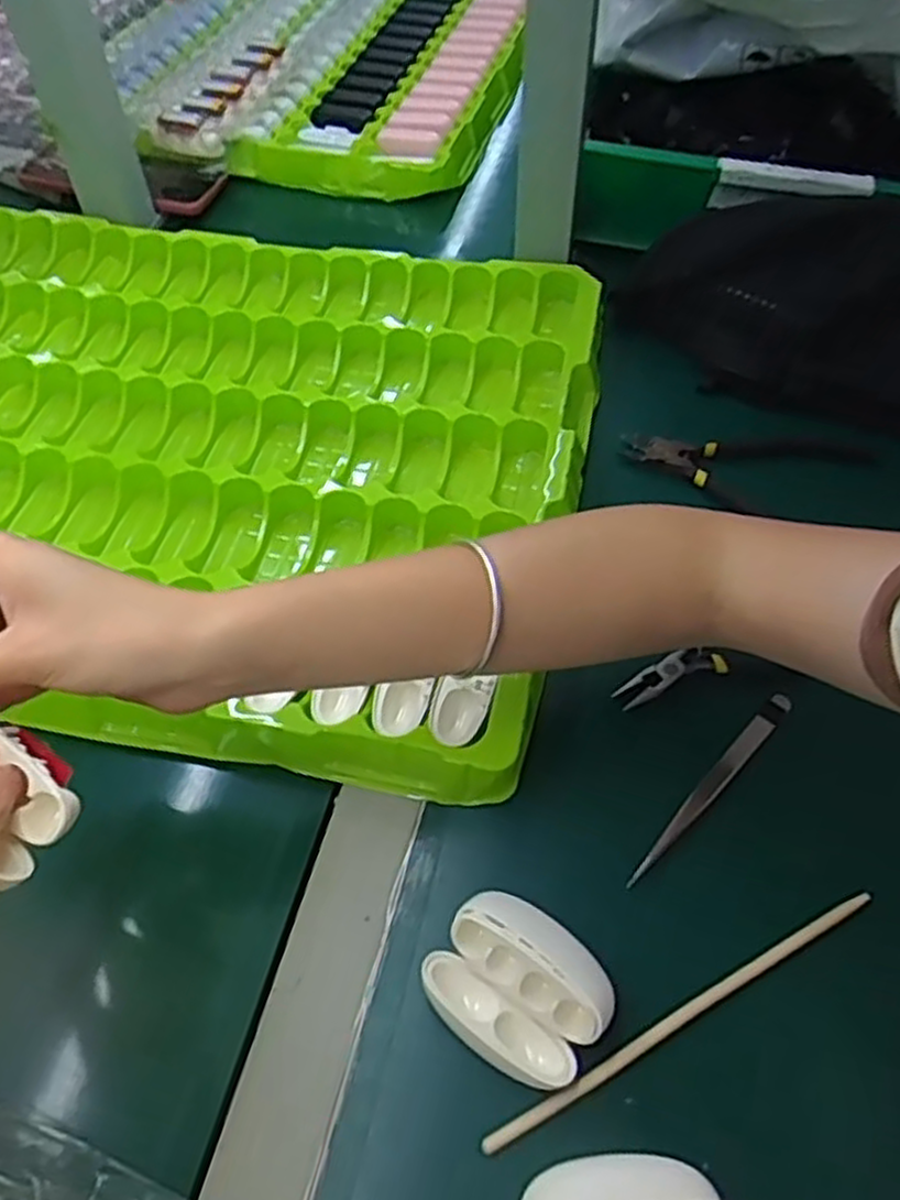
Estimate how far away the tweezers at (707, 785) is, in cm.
39.7
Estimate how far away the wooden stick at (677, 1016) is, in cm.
33.9
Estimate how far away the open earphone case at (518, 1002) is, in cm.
33.4
